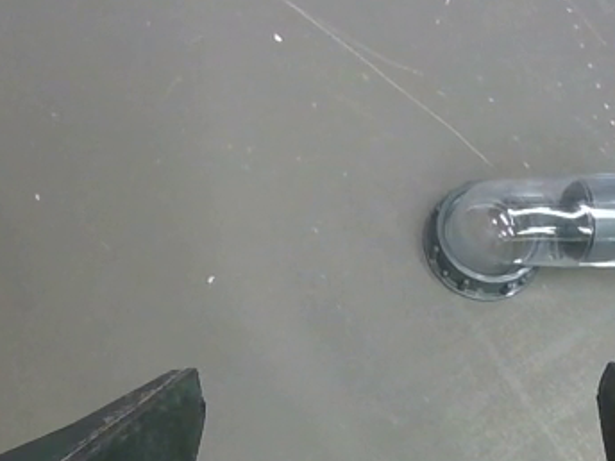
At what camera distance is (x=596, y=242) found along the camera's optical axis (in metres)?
0.344

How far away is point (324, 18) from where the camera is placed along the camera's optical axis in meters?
0.453

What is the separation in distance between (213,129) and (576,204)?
0.210 m

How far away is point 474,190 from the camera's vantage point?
14.35 inches

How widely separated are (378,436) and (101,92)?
0.255 m

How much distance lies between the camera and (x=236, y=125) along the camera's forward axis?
0.424 m

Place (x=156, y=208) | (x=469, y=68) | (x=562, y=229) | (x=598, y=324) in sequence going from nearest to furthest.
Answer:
(x=562, y=229) → (x=598, y=324) → (x=156, y=208) → (x=469, y=68)

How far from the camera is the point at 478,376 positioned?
1.191ft

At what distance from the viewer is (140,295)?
384mm

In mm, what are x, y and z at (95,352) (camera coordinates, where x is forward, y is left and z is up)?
(371, 109, -64)

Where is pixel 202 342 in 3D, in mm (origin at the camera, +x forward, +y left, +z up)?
(373, 54, -59)

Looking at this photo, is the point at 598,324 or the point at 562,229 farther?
the point at 598,324

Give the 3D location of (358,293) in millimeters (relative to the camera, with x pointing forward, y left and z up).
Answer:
(382, -28, -35)

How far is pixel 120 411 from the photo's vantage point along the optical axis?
0.119 m

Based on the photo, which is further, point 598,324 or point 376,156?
point 376,156

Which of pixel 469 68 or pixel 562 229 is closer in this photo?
pixel 562 229

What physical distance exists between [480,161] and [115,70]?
223mm

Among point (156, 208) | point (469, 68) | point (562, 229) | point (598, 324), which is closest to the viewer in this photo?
point (562, 229)

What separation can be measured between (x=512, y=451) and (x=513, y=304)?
8.1 centimetres

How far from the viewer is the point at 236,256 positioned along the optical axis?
0.392m

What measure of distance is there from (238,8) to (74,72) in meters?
0.106

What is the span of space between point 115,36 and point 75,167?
8.9cm

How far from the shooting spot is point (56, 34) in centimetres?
44.8
